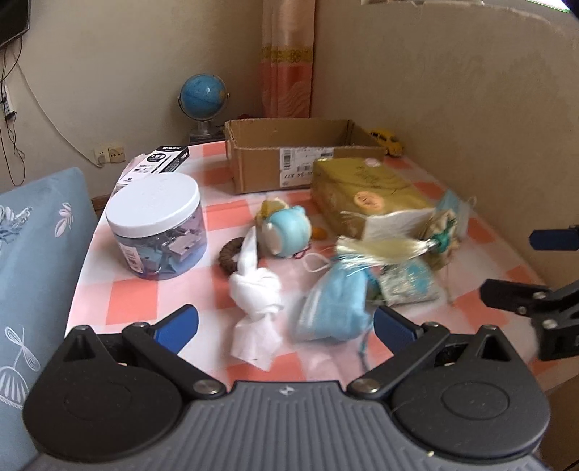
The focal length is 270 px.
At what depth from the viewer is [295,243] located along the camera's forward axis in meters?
0.256

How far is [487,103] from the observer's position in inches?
11.74

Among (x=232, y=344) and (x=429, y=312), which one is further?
(x=429, y=312)

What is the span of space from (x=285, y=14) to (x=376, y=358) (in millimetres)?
966

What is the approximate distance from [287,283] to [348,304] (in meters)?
0.075

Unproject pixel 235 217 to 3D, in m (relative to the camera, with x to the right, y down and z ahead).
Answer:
(-0.064, -0.033, 0.331)

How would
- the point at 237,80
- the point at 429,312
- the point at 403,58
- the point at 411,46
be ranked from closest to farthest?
the point at 429,312 → the point at 411,46 → the point at 403,58 → the point at 237,80

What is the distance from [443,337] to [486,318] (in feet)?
0.686

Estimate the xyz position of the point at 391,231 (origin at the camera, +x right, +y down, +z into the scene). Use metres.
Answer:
(0.105, -0.012, 0.255)

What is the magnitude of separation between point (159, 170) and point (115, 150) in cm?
103.9

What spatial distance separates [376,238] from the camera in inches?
10.06

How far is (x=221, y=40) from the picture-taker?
0.958m

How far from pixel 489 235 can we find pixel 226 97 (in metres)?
1.094

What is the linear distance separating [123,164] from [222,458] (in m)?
1.481

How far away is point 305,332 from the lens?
197mm

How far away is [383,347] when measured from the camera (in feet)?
0.654

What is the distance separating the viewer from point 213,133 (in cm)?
111.2

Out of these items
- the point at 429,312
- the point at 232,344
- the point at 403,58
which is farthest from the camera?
the point at 403,58

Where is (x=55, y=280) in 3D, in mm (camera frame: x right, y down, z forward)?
(-598, 94, 503)

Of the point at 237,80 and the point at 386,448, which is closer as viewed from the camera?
the point at 386,448

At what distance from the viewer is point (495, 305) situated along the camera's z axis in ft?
0.411

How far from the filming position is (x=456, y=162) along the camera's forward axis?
1.309 ft

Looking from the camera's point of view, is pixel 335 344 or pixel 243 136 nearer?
pixel 335 344
